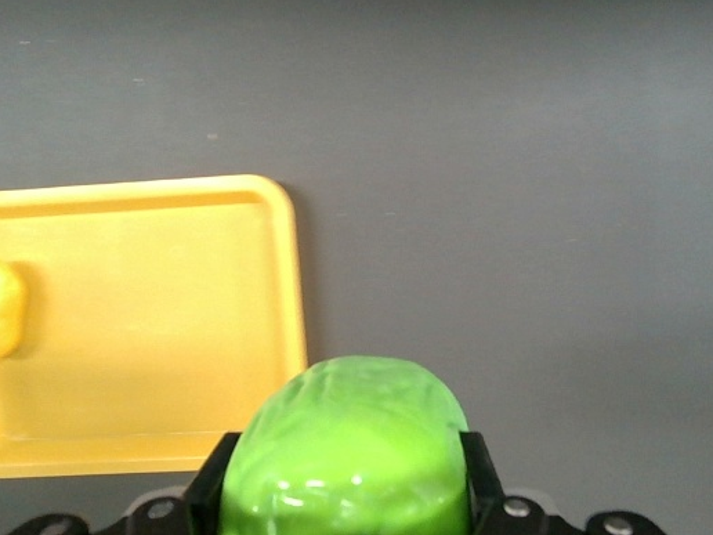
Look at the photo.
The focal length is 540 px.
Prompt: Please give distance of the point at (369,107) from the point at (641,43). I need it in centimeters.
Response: 23.9 cm.

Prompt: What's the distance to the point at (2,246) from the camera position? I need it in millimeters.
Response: 504 mm.

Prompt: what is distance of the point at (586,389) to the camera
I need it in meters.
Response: 0.489 m.

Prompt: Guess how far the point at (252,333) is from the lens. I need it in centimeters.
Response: 50.0 cm.

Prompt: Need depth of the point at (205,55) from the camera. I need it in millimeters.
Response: 473 mm.

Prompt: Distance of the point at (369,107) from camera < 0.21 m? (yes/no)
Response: No.

